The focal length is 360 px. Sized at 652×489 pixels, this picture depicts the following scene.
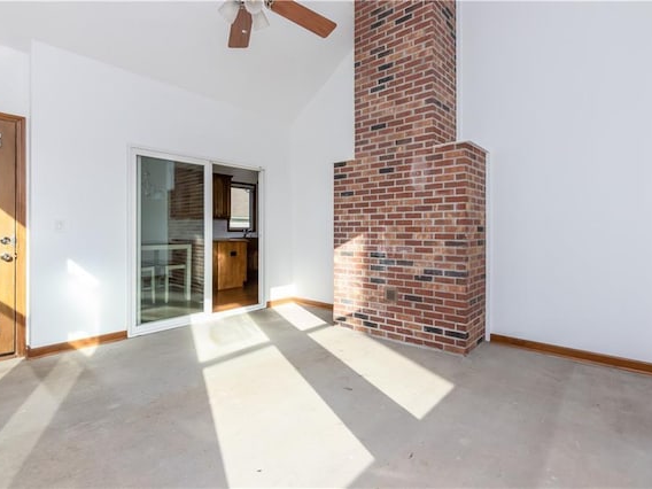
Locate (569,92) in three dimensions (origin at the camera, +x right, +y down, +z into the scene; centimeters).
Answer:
(214, -133, 306)

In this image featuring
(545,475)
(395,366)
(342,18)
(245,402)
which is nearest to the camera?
(545,475)

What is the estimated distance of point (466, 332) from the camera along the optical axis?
312 cm

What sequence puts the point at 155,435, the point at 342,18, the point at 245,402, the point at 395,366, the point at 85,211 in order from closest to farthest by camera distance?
the point at 155,435, the point at 245,402, the point at 395,366, the point at 85,211, the point at 342,18

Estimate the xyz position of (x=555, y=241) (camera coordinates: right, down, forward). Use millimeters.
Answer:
(2071, -26, 3162)

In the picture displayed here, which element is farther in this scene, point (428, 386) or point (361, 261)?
point (361, 261)

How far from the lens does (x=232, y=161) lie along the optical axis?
180 inches

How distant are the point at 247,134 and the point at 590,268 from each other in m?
4.10

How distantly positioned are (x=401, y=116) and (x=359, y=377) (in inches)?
97.9

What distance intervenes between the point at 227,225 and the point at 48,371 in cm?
476

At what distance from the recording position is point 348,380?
2626mm

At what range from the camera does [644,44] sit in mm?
2738

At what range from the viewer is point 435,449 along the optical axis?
1.81 metres

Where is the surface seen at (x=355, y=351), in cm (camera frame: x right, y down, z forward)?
(27, 98, 323)

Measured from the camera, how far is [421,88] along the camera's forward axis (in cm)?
339

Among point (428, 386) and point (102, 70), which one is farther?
point (102, 70)

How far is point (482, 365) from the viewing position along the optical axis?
2.90 metres

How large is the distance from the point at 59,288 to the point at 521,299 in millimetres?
4271

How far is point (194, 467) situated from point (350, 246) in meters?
2.66

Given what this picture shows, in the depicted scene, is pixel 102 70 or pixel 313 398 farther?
pixel 102 70

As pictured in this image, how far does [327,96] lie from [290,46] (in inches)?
37.3

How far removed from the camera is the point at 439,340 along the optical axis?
3262 mm

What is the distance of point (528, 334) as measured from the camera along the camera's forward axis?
10.9 ft
